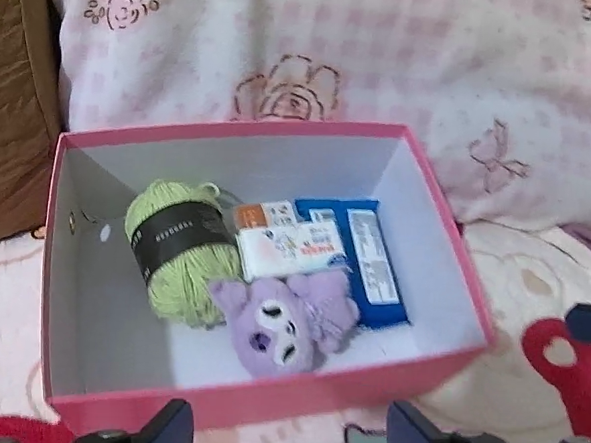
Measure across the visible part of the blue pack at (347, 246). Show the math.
Real size ≈ 12.1 cm
Edges: (335, 199), (368, 328)
Apparent size = √((368 - 335)² + (328 - 199)²) = 133 px
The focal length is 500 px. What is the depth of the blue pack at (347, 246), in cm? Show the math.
Distance from the camera = focal length × real size / apparent size = 500 × 12.1 / 133 = 45.5 cm
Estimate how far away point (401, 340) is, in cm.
42.3
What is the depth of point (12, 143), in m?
0.351
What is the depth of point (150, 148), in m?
0.371
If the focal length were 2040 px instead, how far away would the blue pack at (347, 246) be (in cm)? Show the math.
Distance from the camera = focal length × real size / apparent size = 2040 × 12.1 / 133 = 185.6 cm
